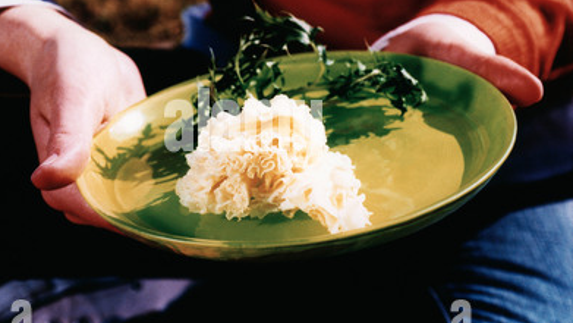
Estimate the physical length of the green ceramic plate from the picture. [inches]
10.4 inches.
